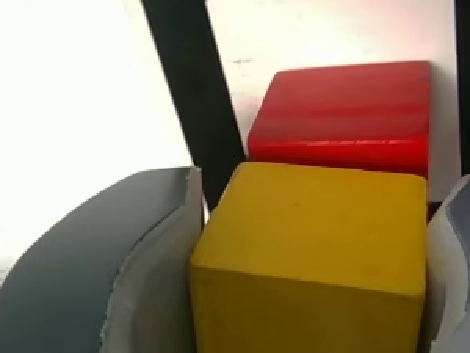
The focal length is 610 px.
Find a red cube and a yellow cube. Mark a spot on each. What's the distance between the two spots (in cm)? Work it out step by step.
Red cube: pixel (337, 116), depth ≈ 14.1 cm
Yellow cube: pixel (309, 254), depth ≈ 10.7 cm
Offset across the image ≈ 3.3 cm
Depth offset = 14.1 - 10.7 = 3.4 cm
Straight-line distance = √(offset across the image² + depth offset²) = √(3.3² + 3.4²) = 4.7 cm
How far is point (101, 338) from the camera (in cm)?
7.9
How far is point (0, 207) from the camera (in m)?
0.234
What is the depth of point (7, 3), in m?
0.179
